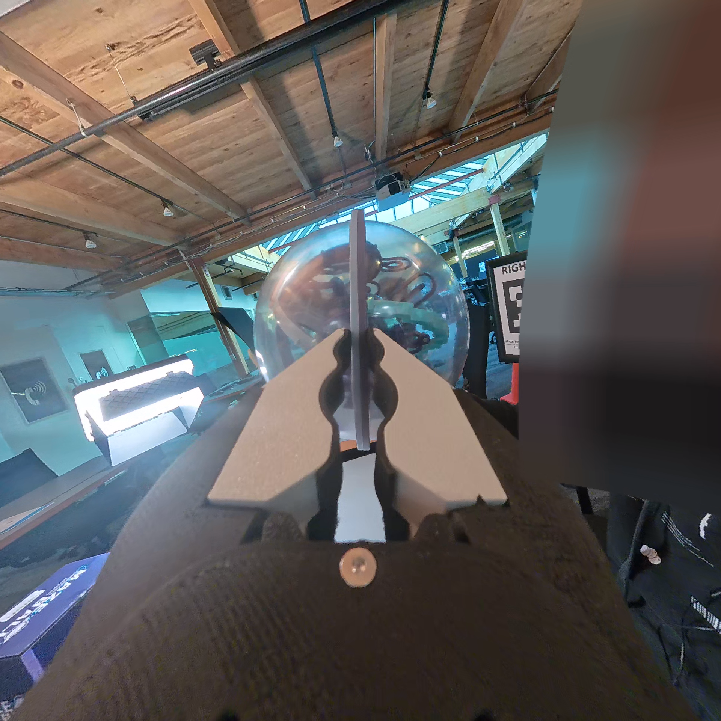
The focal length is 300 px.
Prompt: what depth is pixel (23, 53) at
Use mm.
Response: ~1972 mm

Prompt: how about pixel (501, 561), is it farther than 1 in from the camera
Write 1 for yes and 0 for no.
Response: 1

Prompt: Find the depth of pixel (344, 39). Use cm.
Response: ~271.6 cm

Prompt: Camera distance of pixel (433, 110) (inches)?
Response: ~170.6 in

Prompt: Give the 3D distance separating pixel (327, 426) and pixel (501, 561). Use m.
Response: ~0.048 m

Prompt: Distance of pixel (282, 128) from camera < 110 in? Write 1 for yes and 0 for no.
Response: 0

